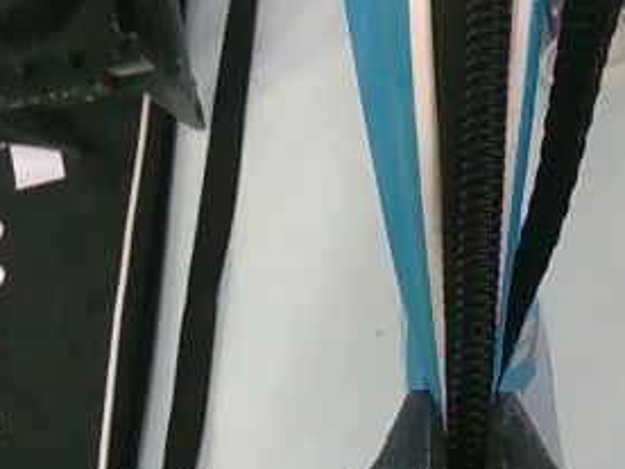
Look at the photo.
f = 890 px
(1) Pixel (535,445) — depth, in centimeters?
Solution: 11.1
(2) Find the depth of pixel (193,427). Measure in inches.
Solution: 16.8
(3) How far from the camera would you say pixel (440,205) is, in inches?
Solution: 4.4
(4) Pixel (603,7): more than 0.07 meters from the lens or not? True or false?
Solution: true
